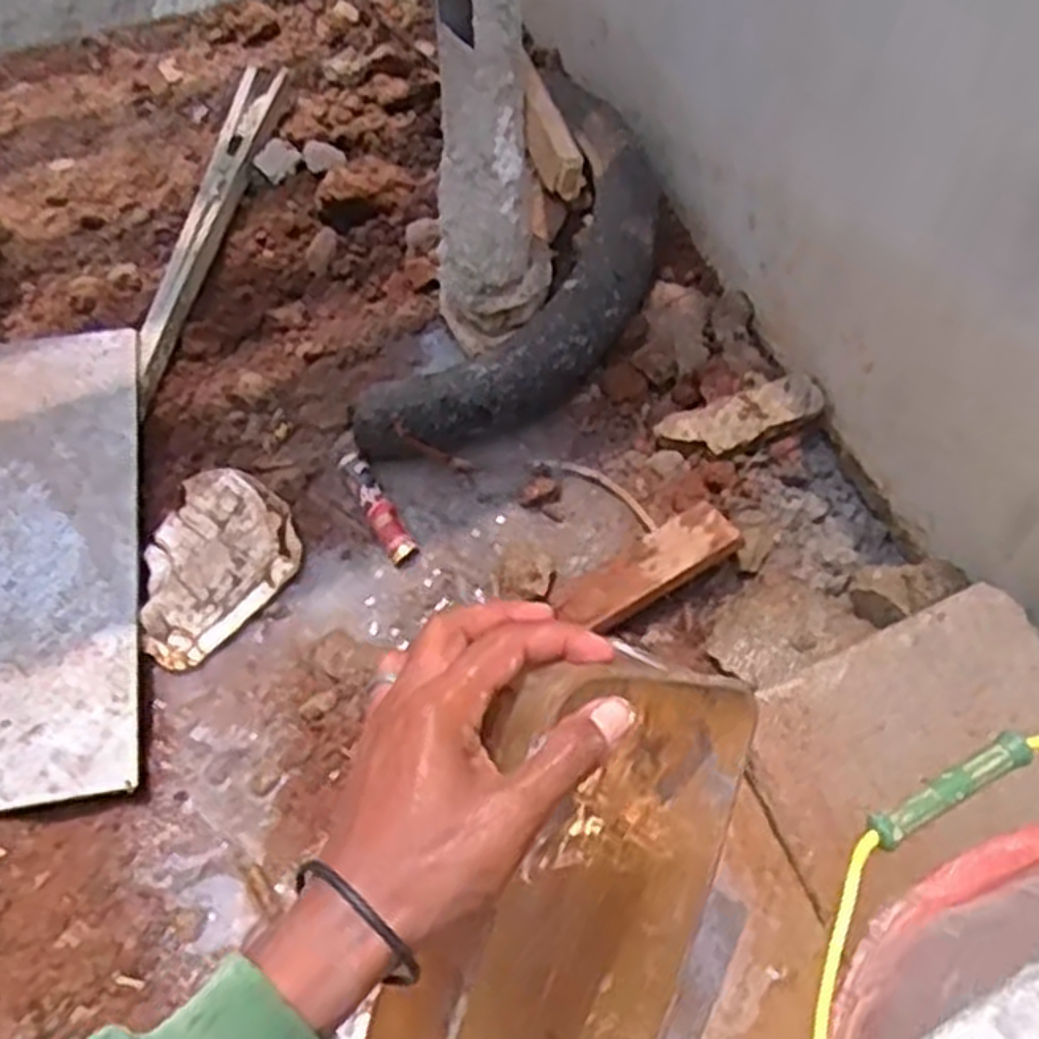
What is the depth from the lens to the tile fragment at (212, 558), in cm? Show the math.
Opposite edges: (288, 504), (144, 650)
True size parallel to the image plane ≈ 15.9 cm
Apparent size = √((288 − 144)² + (650 − 504)²) = 205 px
Focal length ≈ 1060 px
Distance from the camera = focal length × true size ÷ apparent size = 1060 × 15.9 ÷ 205 = 82.2 cm
